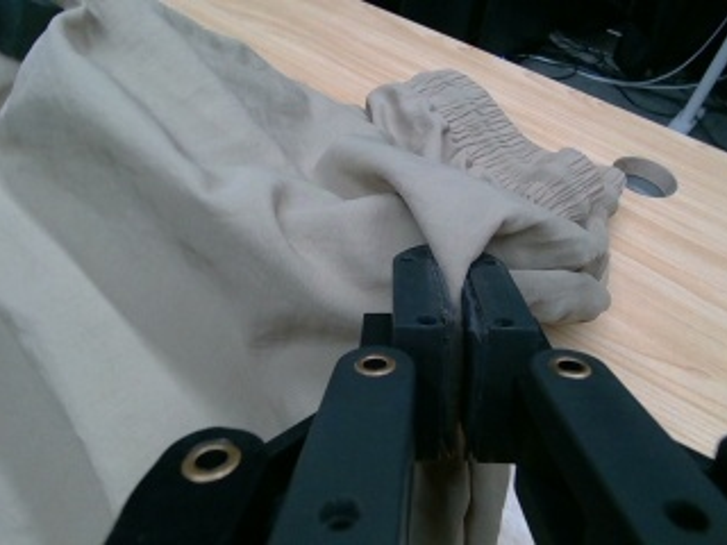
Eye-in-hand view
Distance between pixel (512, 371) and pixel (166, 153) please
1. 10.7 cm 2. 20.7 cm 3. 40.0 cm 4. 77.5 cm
1
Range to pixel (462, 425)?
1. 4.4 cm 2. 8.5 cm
2
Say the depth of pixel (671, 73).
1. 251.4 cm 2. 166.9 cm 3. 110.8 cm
2
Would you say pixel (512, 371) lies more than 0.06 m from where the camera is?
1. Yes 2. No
1
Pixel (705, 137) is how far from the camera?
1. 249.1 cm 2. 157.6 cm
2
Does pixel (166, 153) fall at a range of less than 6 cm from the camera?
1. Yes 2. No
2
